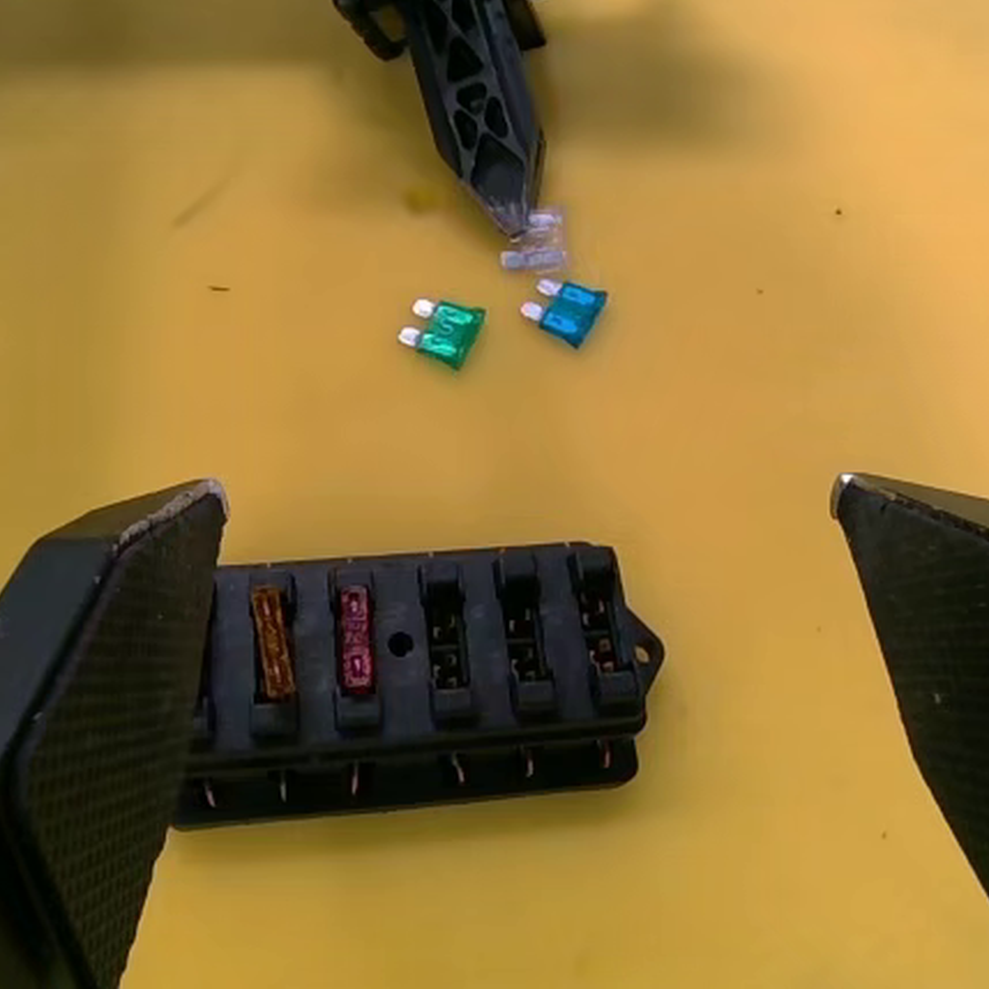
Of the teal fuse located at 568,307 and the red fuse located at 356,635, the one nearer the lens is the red fuse.
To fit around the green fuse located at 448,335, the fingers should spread 1.9 cm.
